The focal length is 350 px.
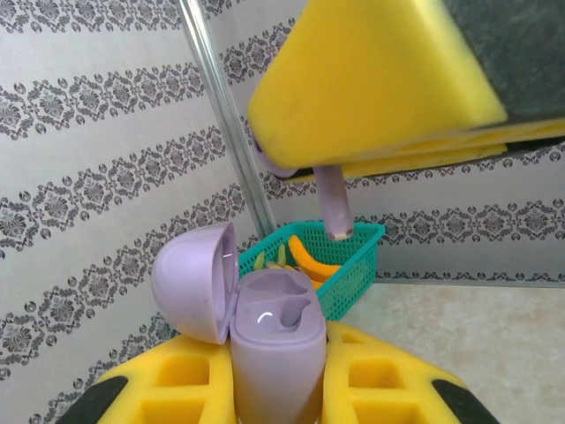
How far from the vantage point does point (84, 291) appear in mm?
512

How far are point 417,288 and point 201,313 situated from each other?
619 mm

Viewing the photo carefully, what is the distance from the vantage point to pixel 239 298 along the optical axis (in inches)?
3.11

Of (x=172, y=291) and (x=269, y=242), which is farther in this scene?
(x=269, y=242)

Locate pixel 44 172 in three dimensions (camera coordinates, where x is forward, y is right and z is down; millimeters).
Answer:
(483, -326, -59)

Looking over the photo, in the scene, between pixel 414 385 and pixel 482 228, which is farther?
pixel 482 228

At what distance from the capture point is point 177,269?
0.07 meters

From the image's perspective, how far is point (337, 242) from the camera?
727mm

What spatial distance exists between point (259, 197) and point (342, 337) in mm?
747

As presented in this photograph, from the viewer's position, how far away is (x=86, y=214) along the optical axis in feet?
1.72

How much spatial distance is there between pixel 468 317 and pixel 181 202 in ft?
1.73

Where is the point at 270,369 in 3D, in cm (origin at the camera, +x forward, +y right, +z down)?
(6.6, -0.1, 2.9)

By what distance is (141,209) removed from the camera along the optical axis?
602 millimetres

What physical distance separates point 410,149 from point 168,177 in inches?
24.98

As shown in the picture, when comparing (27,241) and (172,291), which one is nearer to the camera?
(172,291)

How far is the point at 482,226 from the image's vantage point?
0.61 metres

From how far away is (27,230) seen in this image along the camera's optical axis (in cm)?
46.1
